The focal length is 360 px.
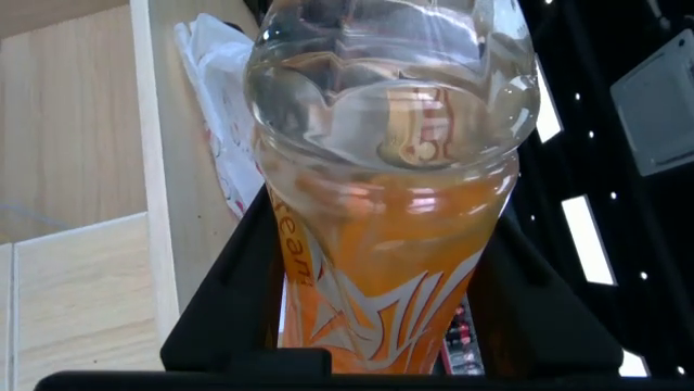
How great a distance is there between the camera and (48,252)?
29.1cm

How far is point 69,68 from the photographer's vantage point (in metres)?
1.012

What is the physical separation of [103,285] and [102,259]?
20 mm

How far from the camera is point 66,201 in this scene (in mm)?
887

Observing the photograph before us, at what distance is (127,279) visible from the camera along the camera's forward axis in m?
0.273

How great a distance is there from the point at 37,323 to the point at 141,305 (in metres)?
0.090

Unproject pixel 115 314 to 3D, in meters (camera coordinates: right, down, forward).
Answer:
(-0.173, 0.089, 0.267)

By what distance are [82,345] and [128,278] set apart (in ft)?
0.192

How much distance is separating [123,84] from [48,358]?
3.005ft

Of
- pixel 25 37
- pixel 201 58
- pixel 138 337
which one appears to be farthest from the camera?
pixel 25 37

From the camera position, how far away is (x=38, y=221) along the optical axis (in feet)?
2.990

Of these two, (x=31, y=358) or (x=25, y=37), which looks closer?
(x=31, y=358)

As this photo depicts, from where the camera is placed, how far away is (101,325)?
0.877 feet

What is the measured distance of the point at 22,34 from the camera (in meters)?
1.055

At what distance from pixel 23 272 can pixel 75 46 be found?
1029mm

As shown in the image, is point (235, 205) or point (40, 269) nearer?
point (40, 269)

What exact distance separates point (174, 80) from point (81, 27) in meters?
0.990

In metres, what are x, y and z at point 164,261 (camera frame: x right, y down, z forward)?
(-0.150, 0.054, 0.296)

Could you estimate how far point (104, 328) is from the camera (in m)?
0.266

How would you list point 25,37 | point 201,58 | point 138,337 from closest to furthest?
point 138,337 < point 201,58 < point 25,37

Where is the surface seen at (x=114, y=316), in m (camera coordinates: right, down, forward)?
(-0.173, 0.091, 0.267)

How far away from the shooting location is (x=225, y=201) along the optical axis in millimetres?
421
